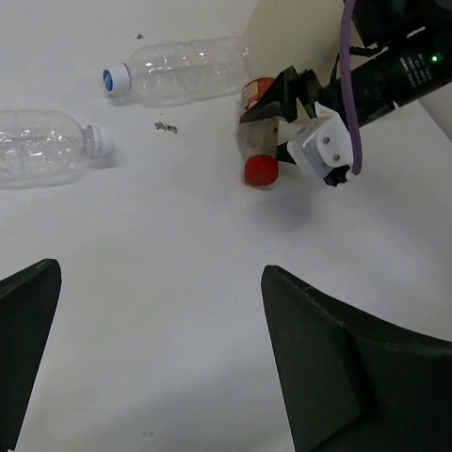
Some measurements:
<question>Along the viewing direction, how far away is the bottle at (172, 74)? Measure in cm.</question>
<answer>~49.0 cm</answer>
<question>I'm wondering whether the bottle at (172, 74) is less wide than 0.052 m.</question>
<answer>No</answer>
